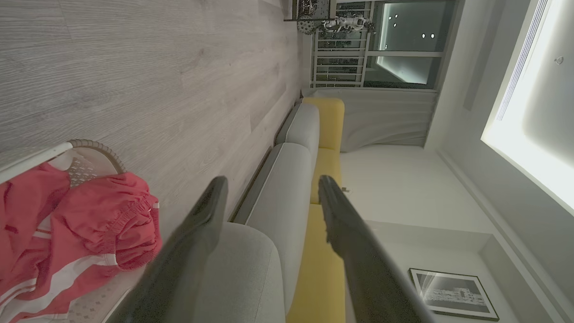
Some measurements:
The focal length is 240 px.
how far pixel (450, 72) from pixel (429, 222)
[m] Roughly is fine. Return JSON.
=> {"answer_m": 2.3}
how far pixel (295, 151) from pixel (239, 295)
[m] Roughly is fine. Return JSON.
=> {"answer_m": 1.3}
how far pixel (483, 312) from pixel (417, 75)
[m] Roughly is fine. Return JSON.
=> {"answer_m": 3.2}
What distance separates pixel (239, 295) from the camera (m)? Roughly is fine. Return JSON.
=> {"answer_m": 0.6}
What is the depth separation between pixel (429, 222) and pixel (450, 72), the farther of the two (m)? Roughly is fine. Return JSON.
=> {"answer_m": 0.8}
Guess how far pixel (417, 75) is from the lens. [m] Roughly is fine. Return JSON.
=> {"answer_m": 3.7}
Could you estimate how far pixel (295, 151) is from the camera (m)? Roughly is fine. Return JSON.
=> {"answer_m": 1.8}
